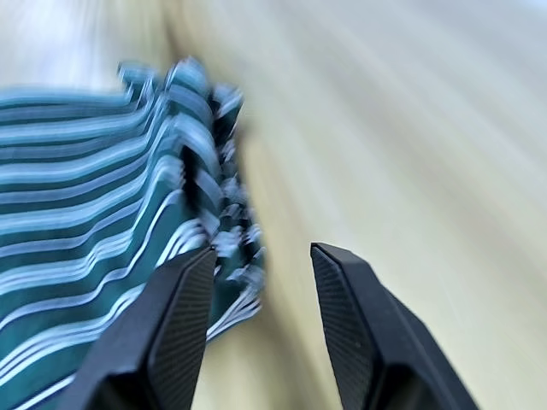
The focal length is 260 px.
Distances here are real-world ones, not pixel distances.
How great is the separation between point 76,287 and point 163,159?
92mm

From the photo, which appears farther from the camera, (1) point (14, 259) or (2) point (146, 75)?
(2) point (146, 75)

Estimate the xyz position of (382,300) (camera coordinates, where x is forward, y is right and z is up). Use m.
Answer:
(0.064, 0.027, -0.019)

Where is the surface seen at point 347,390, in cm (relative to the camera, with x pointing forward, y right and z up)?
(6.8, 2.0, -4.4)

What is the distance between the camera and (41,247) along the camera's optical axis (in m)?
0.162

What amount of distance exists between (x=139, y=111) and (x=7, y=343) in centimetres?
18.2

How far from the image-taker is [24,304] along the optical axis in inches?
5.61

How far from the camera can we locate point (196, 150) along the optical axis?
16.7cm

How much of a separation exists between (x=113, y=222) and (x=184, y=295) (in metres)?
0.134

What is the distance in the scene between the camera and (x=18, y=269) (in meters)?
0.151

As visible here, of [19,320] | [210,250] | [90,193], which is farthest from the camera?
[90,193]

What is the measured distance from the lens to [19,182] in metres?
0.179

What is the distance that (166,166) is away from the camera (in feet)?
0.520

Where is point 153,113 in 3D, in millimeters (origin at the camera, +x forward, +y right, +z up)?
(209, -95, 87)

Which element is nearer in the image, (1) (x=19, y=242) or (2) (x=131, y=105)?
(1) (x=19, y=242)

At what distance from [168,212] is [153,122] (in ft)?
0.313

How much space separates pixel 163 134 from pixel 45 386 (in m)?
0.153

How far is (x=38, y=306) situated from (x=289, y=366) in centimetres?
14.4

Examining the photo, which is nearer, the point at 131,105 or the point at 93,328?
the point at 93,328

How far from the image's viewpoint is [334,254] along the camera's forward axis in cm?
8.4

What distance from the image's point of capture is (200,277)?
0.273 ft

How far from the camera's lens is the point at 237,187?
196 mm

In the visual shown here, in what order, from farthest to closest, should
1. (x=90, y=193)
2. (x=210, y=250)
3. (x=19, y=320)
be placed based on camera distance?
(x=90, y=193) → (x=19, y=320) → (x=210, y=250)
